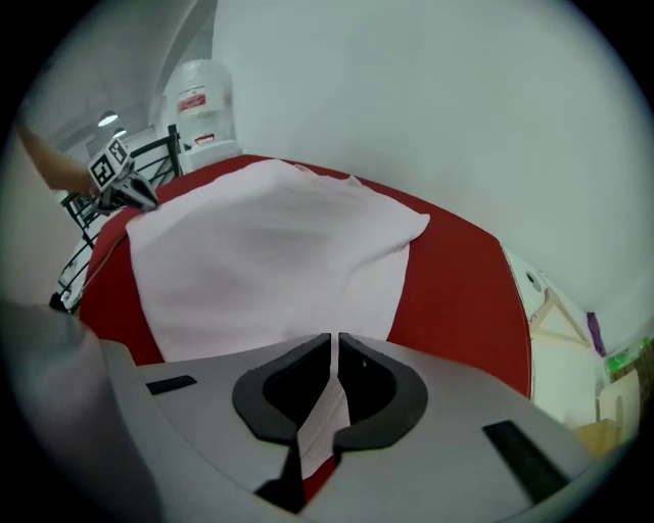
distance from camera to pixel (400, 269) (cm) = 19.5
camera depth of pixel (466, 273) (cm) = 20.6
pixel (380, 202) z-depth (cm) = 29.7
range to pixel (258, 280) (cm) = 15.6
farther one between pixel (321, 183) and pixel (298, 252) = pixel (321, 183)
